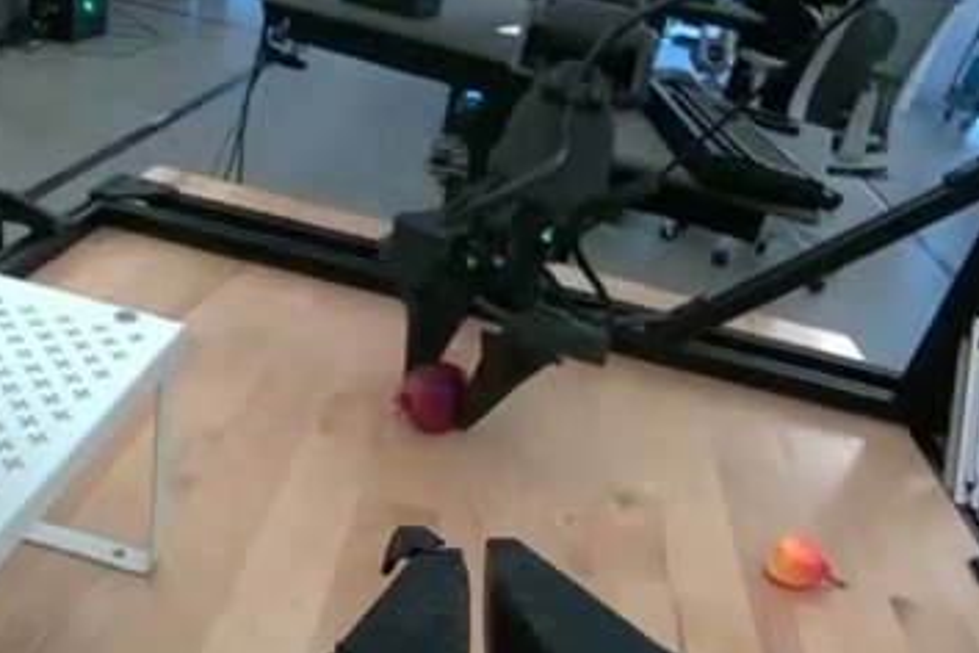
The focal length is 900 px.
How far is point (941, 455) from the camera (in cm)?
71.2
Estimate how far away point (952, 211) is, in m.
0.66
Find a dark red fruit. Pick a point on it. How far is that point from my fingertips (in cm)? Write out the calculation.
Where the fingertips would meet: at (468, 570), depth ~ 11.0 cm
Dark red fruit: at (430, 394), depth ~ 59.2 cm
Forward = object depth - fingertip depth = 59.2 - 11.0 = 48.2 cm
Right of the fingertips ~ 1.9 cm
Down from the fingertips ~ -3.1 cm
Distance = sqrt(forward**2 + right**2 + down**2) = sqrt(48.2**2 + 1.9**2 + (-3.1)**2) = 48.3 cm
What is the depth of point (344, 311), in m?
0.74
